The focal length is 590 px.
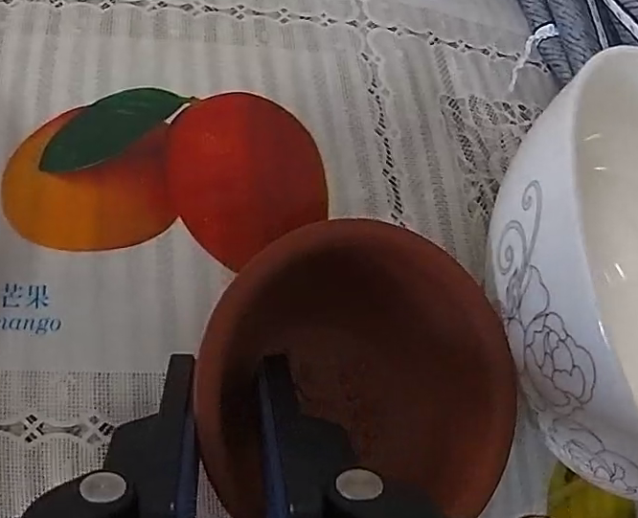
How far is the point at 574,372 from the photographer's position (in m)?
0.11

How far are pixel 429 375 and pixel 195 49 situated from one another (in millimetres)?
109

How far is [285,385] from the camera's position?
0.11 meters

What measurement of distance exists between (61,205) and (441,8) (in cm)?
15.3

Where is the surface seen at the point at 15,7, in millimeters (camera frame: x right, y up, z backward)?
(-86, 73, -143)

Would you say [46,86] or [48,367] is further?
[46,86]

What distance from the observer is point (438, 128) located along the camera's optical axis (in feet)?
0.59

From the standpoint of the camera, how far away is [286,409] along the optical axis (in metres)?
0.10

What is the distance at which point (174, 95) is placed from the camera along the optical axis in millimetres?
152

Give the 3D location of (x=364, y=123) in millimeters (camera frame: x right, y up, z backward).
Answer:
(14, 40, -171)

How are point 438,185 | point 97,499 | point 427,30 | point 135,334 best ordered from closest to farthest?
point 97,499, point 135,334, point 438,185, point 427,30

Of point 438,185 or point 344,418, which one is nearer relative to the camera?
point 344,418

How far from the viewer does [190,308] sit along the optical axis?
0.444 ft

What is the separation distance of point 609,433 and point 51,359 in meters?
0.12

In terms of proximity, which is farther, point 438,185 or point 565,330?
point 438,185

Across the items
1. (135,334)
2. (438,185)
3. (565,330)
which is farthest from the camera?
(438,185)

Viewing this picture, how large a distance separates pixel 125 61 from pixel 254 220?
0.06m

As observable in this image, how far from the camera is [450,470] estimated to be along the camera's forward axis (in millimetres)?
126

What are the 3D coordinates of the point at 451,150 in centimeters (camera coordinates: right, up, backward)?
(4.2, 3.3, -18.0)

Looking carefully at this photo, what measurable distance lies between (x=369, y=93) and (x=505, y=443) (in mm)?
109

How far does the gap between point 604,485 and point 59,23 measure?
18.9 centimetres

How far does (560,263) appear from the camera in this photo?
4.26 inches

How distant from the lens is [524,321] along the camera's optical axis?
121 mm
